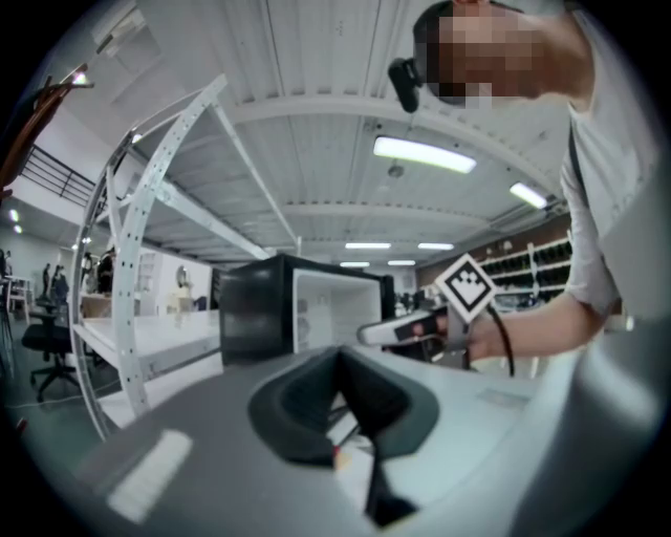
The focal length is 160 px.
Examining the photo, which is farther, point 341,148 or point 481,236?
point 481,236

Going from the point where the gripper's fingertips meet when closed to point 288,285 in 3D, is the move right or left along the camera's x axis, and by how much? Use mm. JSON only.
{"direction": "left", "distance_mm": 79}

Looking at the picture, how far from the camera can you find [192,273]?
288.4 cm

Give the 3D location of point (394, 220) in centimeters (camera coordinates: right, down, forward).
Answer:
(129.2, -105.4, 333.3)

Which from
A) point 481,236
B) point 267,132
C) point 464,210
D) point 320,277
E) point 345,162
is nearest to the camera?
point 320,277

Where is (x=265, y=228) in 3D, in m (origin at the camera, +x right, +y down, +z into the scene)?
(-0.702, -0.394, 1.460)

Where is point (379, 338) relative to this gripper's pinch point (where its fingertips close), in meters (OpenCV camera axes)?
(0.046, 0.036, 0.078)

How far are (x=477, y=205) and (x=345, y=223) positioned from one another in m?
2.92

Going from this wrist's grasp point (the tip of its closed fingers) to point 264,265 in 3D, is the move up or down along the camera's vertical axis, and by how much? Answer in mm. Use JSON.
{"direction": "up", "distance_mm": 57}

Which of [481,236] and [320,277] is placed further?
[481,236]

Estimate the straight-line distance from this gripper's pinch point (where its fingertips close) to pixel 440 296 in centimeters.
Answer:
14.4

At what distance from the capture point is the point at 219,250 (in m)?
0.80

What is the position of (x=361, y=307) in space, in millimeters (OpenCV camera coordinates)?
(87, 144, 552)

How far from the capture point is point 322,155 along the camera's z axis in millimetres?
1727

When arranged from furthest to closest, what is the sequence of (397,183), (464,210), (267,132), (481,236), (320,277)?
(481,236) > (464,210) > (397,183) > (267,132) > (320,277)

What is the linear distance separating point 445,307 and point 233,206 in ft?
4.47

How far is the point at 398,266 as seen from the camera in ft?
16.99

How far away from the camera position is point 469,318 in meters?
0.14

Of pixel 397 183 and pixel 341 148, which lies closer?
pixel 341 148

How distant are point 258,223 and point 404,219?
3.02 metres

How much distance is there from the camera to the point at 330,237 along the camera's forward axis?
4334 mm

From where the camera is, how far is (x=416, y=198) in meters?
2.59

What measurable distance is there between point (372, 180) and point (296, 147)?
1.21 m

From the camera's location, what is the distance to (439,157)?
1.24 m

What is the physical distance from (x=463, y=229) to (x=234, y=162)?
489.0 centimetres

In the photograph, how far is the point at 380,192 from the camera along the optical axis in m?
2.48

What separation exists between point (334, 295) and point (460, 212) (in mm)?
3823
